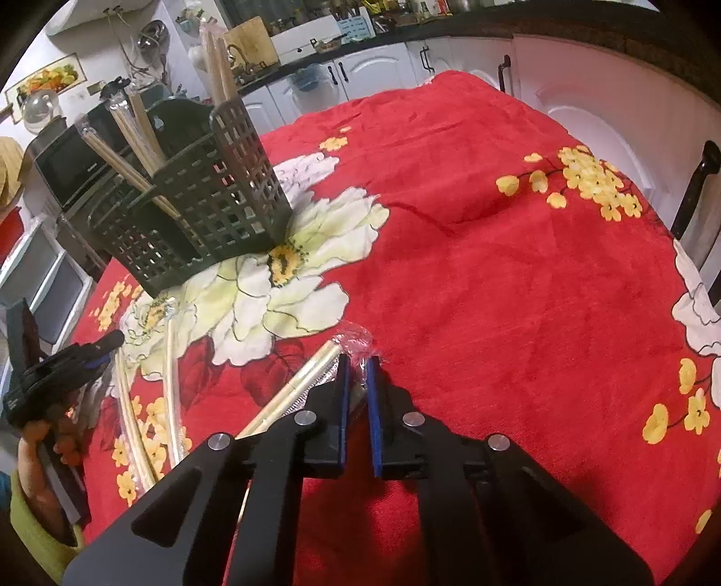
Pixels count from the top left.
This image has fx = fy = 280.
Q: what depth is the spot at pixel column 267, row 85 at
Report lengths in metres. Answer in a sentence.
A: The spot at pixel column 267, row 85 sits about 1.199 m away.
Q: Let me know whether the spot at pixel column 201, row 348 is farther from the camera than 0.07 m.
A: Yep
Q: Which object has the greater depth, the spot at pixel column 563, row 356 or the spot at pixel column 255, row 393? Tell me briefly.
A: the spot at pixel column 255, row 393
Q: Depth-wise, which is further back, the spot at pixel column 235, row 162 or the spot at pixel column 405, row 107? Tell me briefly.
A: Probably the spot at pixel column 405, row 107.
Q: How far off is the spot at pixel column 589, row 212 from whoever took this picture? Report lengths in metres. Tell me briefly.
A: About 0.129 m.
Q: what is distance between the spot at pixel column 201, row 348 and the spot at pixel column 267, row 85
Report lengths in metres. Tell me briefly.
A: Best guess: 1.677 m.
